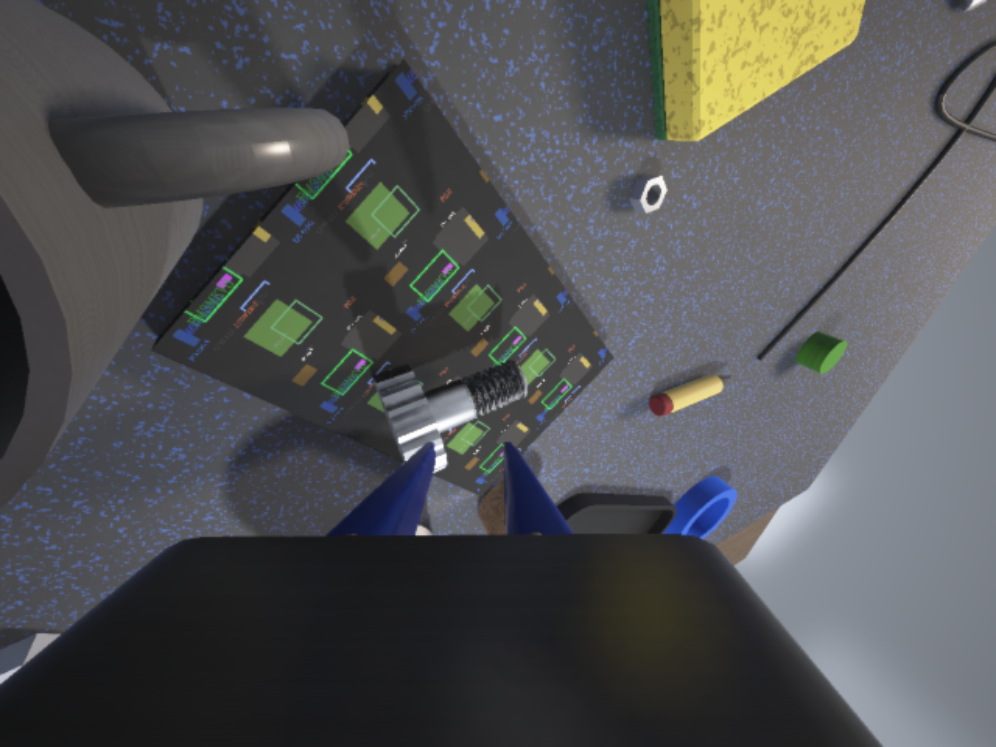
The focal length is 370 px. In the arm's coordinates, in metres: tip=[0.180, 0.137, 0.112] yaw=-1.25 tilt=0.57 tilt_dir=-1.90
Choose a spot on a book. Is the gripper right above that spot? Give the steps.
Book: at (392, 293)
Going straight down, the gripper lands at: (442, 409)
Error right in the picture ≈ -0.006 m
Error up in the picture ≈ 0.041 m
Picture right, in the arm's axes = (cos(yaw), sin(yaw)) = (cos(-1.25), sin(-1.25)) = (0.315, -0.949)
Picture up, in the arm's axes = (-sin(yaw), cos(yaw)) = (0.949, 0.315)
Move = error right × picture right + error up × picture up = -0.006 × (0.315, -0.949) + 0.041 × (0.949, 0.315) = (0.037, 0.019) m
New position = tip + move = (0.180, 0.137) + (0.037, 0.019) = (0.217, 0.156) m
Distance to move = √(0.037² + 0.019²) = 0.042 m
Lined up (within 0.02 m)? 0.042 ≥ 0.02, so no
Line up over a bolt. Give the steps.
Bolt: at (444, 403)
Going straight down, the gripper lands at: (442, 409)
Error right in the picture ≈ 0.002 m
Error up in the picture ≈ 0.002 m
Picture right, in the arm's axes = (cos(yaw), sin(yaw)) = (cos(-1.25), sin(-1.25)) = (0.315, -0.949)
Picture up, in the arm's axes = (-sin(yaw), cos(yaw)) = (0.949, 0.315)
Move = error right × picture right + error up × picture up = 0.002 × (0.315, -0.949) + 0.002 × (0.949, 0.315) = (0.003, -0.001) m
New position = tip + move = (0.180, 0.137) + (0.003, -0.001) = (0.183, 0.136) m
Distance to move = √(0.003² + (-0.001)²) = 0.003 m
Lined up to begin with (within 0.02 m)? 0.003 < 0.02, so yes
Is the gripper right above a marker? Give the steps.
Marker: at (687, 394)
Going straight down, the gripper lands at: (442, 409)
Error right in the picture ≈ 0.215 m
Error up in the picture ≈ -0.085 m, ignoring height (the point only appears above the landing spot because of the viewpoint)
Picture right, in the arm's axes = (cos(yaw), sin(yaw)) = (cos(-1.25), sin(-1.25)) = (0.315, -0.949)
Picture up, in the arm's axes = (-sin(yaw), cos(yaw)) = (0.949, 0.315)
Move = error right × picture right + error up × picture up = 0.215 × (0.315, -0.949) + (-0.085) × (0.949, 0.315) = (-0.013, -0.231) m
New position = tip + move = (0.180, 0.137) + (-0.013, -0.231) = (0.167, -0.094) m
Distance to move = √((-0.013)² + (-0.231)²) = 0.231 m
Lined up (within 0.02 m)? 0.231 ≥ 0.02, so no
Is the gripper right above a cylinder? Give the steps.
Cylinder: at (820, 352)
Going straight down, the gripper lands at: (442, 409)
Error right in the picture ≈ 0.416 m
Error up in the picture ≈ -0.098 m, ignoring height (the point only appears above the landing spot because of the viewpoint)
Picture right, in the arm's axes = (cos(yaw), sin(yaw)) = (cos(-1.25), sin(-1.25)) = (0.315, -0.949)
Picture up, in the arm's axes = (-sin(yaw), cos(yaw)) = (0.949, 0.315)
Move = error right × picture right + error up × picture up = 0.416 × (0.315, -0.949) + (-0.098) × (0.949, 0.315) = (0.038, -0.426) m
New position = tip + move = (0.180, 0.137) + (0.038, -0.426) = (0.218, -0.289) m
Distance to move = √(0.038² + (-0.426)²) = 0.428 m
Lined up (within 0.02 m)? 0.428 ≥ 0.02, so no
